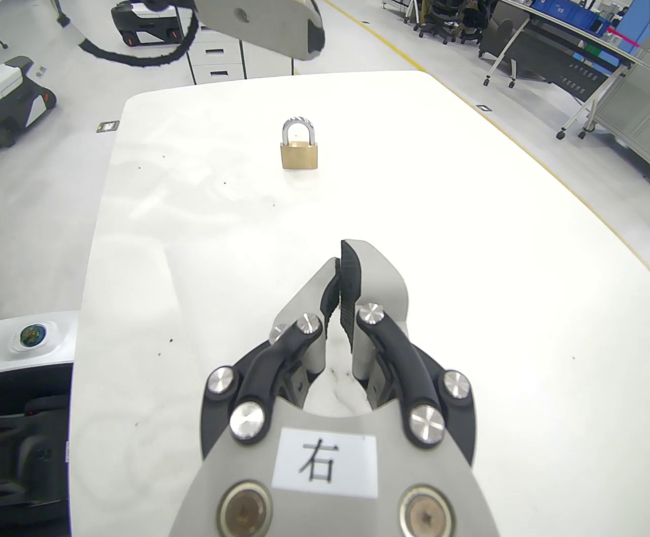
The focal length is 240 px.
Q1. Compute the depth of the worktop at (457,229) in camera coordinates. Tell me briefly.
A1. The camera depth at the worktop at (457,229) is 10.5 in.

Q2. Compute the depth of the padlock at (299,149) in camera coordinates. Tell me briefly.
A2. The camera depth at the padlock at (299,149) is 11.6 in.

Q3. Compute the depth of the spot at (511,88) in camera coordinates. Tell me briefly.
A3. The camera depth at the spot at (511,88) is 100.3 in.

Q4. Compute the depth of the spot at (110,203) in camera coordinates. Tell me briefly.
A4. The camera depth at the spot at (110,203) is 10.5 in.

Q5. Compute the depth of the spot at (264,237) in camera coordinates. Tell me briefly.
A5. The camera depth at the spot at (264,237) is 9.8 in.

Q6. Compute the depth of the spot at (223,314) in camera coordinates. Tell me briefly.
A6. The camera depth at the spot at (223,314) is 7.9 in.

